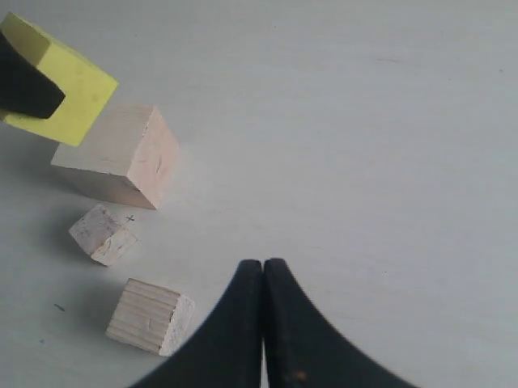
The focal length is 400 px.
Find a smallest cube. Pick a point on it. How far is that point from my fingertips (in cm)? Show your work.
Where the fingertips would meet: at (262, 290), depth ≈ 12.0 cm
Smallest cube: at (103, 238), depth ≈ 37.6 cm
Ahead = object depth − fingertip depth = 37.6 − 12.0 = 25.6 cm
Right of the fingertips ≈ -14.6 cm
Down from the fingertips ≈ 2.2 cm
Total distance = √(ahead² + right² + down²) = √(25.6² + (-14.6)² + 2.2²) = 29.6 cm
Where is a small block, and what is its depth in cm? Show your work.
Position in the image: (151, 317)
Edge pixels: (116, 306), (186, 329)
Span in pixels = √((186 − 116)² + (329 − 306)²) = 74 px
Real span ≈ 6.6 cm
Depth = focal length × real span ÷ span in pixels = 400 × 6.6 ÷ 74 = 35.7 cm
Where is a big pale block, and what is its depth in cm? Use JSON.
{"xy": [123, 162], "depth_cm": 36.2}
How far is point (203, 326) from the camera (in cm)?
8.1
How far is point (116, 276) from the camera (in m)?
0.401
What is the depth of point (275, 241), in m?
0.396
